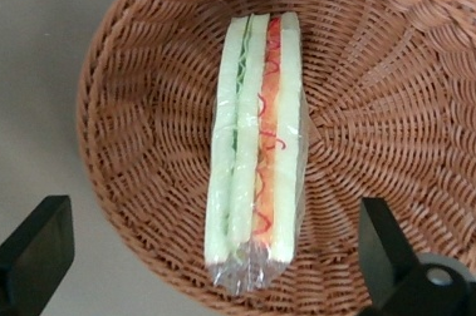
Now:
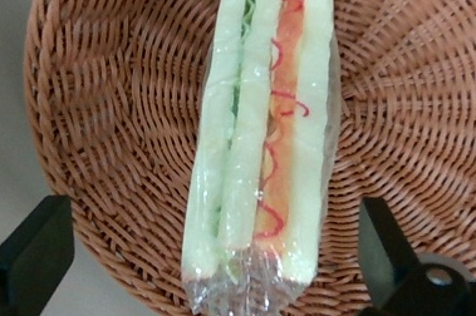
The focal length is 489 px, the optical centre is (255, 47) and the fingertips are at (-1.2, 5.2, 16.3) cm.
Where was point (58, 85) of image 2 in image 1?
[102, 127]
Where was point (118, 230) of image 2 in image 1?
[151, 232]
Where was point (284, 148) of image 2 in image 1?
[269, 172]
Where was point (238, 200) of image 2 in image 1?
[240, 210]
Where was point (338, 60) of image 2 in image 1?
[306, 105]
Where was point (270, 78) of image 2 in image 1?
[258, 122]
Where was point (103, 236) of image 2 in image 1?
[140, 238]
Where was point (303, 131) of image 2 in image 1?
[282, 159]
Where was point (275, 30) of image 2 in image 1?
[260, 87]
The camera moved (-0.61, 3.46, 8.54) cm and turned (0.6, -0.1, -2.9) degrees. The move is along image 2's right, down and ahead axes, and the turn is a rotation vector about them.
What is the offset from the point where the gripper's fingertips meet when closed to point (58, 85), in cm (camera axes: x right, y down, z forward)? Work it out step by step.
In image 1: (102, 127)
Lens distortion: small
Corrected for the turn = (102, 127) rotated by (-0.6, 0.1, 2.9) degrees = (99, 124)
Disparity in x = 99 - 58 = 41 px
Pixels from centre = 99 - 255 = -156 px
Depth = (focal length × move right - pixels from centre × move ahead) / disparity = (489 × (-0.61) - (-156) × 8.54) / 41 = (-298.29 - (-1332.24)) / 41 = 1033.95 / 41 = 25.2 cm
Right of the camera = (x - centre x) × depth / focal length = (58 - 255) × 25.2 / 489 = -10.2 cm
Down from the camera = (y - centre y) × depth / focal length = (85 - 47) × 25.2 / 489 = 2.0 cm
Offset = (right, down, depth) - fingertips = (-10.2, 2.0, 25.2) - (-1.2, 5.2, 16.3) = (-9.0, -3.2, 8.9) cm
Between the fingers? no
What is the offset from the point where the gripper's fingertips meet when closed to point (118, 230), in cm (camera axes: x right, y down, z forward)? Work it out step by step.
In image 1: (151, 232)
Lens distortion: small
Corrected for the turn = (151, 232) rotated by (-0.6, 0.1, 2.9) degrees = (142, 232)
Disparity in x = 142 - 118 = 24 px
Pixels from centre = 142 - 255 = -113 px
Depth = (focal length × move right - pixels from centre × move ahead) / disparity = (489 × (-0.61) - (-113) × 8.54) / 24 = (-298.29 - (-965.02)) / 24 = 666.73 / 24 = 27.8 cm
Right of the camera = (x - centre x) × depth / focal length = (118 - 255) × 27.8 / 489 = -7.8 cm
Down from the camera = (y - centre y) × depth / focal length = (230 - 47) × 27.8 / 489 = 10.4 cm
Offset = (right, down, depth) - fingertips = (-7.8, 10.4, 27.8) - (-1.2, 5.2, 16.3) = (-6.6, 5.2, 11.5) cm
Between the fingers? no
